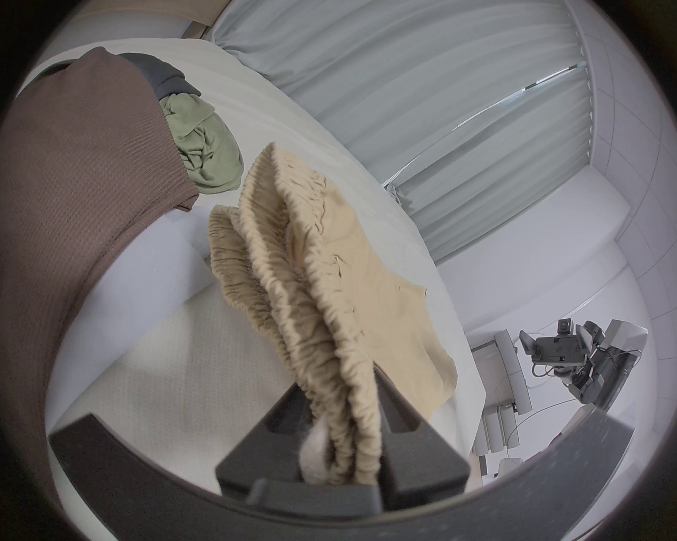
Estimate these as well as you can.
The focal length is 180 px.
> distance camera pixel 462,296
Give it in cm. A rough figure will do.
179 cm.
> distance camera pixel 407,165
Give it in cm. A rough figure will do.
114 cm.
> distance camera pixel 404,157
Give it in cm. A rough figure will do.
108 cm.
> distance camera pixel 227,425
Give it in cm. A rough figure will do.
8 cm.
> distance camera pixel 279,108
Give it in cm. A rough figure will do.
44 cm.
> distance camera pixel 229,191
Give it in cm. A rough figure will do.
16 cm.
